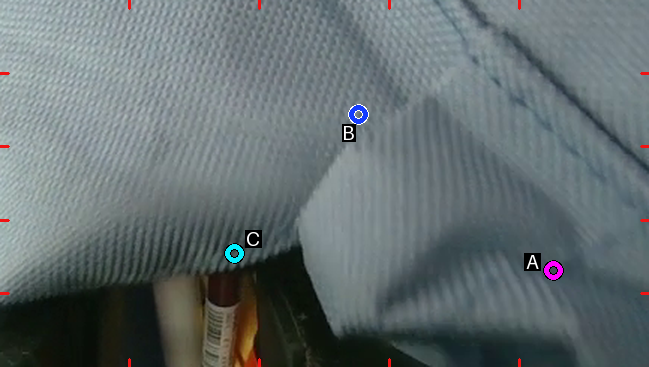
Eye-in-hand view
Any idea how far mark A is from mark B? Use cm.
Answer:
3.5 cm.
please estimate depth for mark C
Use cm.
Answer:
10.1 cm.
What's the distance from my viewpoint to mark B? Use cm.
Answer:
9.3 cm.
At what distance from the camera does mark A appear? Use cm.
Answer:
9.7 cm.
